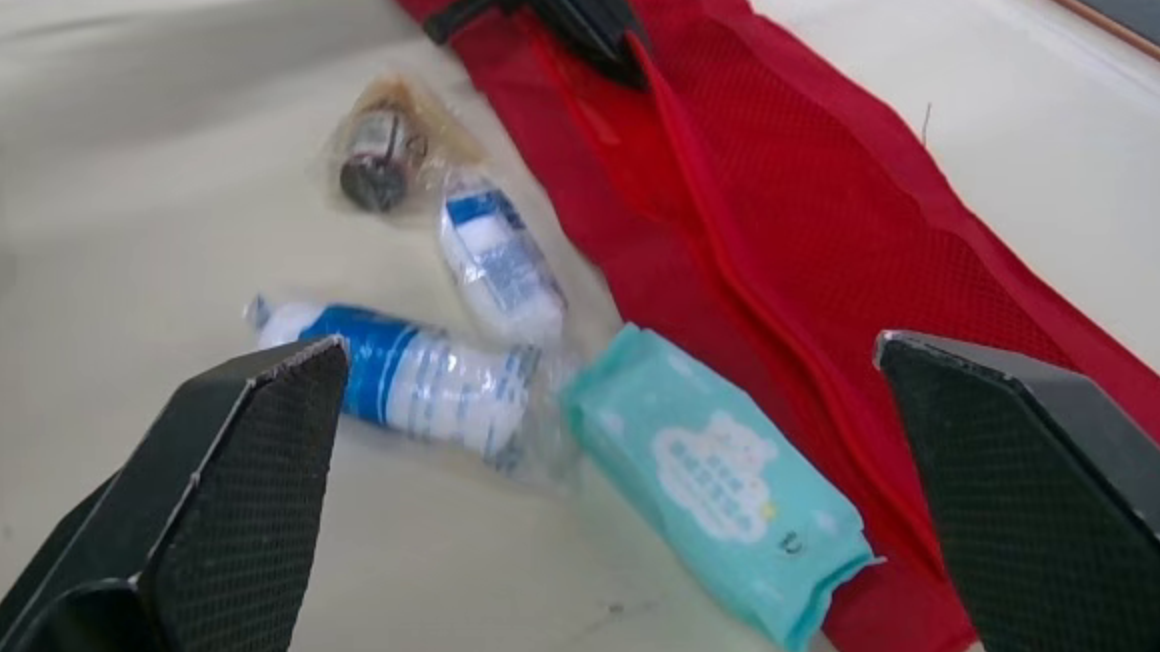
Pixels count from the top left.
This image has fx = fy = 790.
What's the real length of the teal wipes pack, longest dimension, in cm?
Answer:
9.5cm
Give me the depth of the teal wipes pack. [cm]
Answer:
21.1cm
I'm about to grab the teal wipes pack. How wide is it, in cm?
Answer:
4.5cm
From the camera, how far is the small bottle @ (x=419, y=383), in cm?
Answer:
23.3cm
